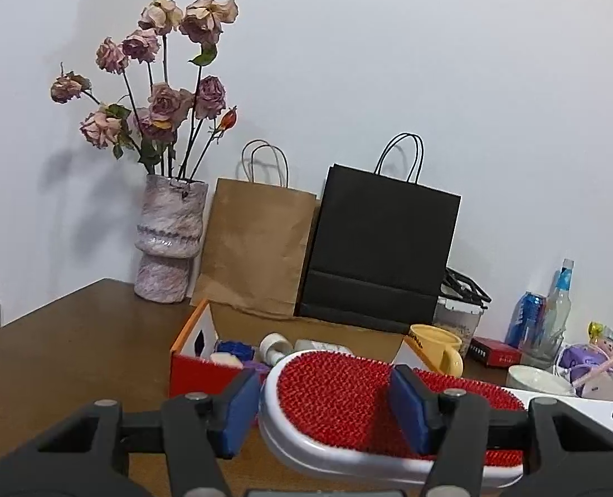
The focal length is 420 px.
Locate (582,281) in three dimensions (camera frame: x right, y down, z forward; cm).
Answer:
(68.9, 7.3, 87.6)

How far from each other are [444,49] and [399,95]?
0.531 feet

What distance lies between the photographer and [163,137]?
26.40 inches

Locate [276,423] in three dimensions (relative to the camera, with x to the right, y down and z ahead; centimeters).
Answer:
(-1.1, 6.2, 14.0)

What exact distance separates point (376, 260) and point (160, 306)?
0.417m

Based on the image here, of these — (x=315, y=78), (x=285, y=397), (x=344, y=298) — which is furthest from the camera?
(x=315, y=78)

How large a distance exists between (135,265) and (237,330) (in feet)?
1.253

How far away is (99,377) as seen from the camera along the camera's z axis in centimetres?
43.7

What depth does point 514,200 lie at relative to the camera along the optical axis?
85.7 centimetres

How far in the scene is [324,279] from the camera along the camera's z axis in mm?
768

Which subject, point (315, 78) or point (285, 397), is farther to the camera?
point (315, 78)

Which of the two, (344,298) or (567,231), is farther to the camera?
(567,231)

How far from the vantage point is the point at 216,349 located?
1.944 feet

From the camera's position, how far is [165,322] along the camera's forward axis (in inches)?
26.60

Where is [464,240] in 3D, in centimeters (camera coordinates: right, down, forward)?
(34.6, -2.1, 87.0)

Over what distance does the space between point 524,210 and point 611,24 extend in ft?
2.108

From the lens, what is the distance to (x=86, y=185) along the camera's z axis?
861 millimetres

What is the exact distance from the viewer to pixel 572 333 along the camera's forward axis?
893 mm

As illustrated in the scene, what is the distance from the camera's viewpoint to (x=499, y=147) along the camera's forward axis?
0.844m

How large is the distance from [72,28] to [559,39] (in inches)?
47.61

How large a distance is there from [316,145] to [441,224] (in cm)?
30.3

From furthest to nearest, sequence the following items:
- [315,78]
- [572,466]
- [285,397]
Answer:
[315,78] > [285,397] > [572,466]

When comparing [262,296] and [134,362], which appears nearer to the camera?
[134,362]
